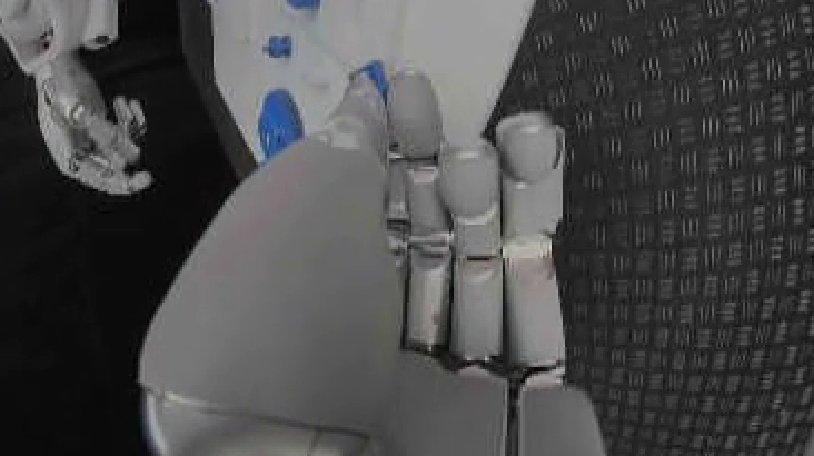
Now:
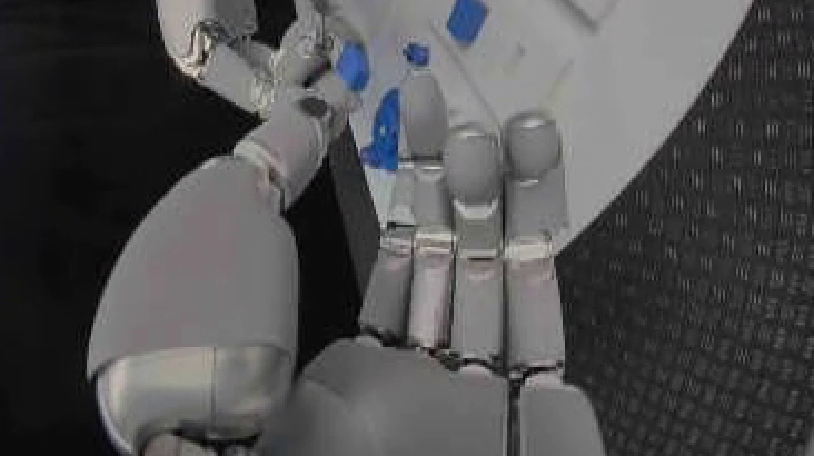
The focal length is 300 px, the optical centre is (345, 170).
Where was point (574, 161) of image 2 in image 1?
[445, 74]
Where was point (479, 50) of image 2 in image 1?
[325, 11]
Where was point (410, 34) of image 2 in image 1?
[268, 29]
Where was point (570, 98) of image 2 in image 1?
[421, 11]
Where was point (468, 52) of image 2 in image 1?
[317, 19]
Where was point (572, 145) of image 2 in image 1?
[438, 58]
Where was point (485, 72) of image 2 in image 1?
[336, 29]
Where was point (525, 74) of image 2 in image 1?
[371, 10]
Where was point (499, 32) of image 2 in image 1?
out of view
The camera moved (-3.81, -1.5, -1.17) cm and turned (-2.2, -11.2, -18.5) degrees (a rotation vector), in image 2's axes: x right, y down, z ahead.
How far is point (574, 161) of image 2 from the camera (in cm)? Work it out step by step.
In image 1: (445, 74)
Lens distortion: too large to triangulate
Depth by eye ≈ 12.2 cm
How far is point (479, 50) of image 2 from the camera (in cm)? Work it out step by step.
In image 1: (325, 11)
Lens distortion: too large to triangulate
Depth by eye ≈ 16.9 cm
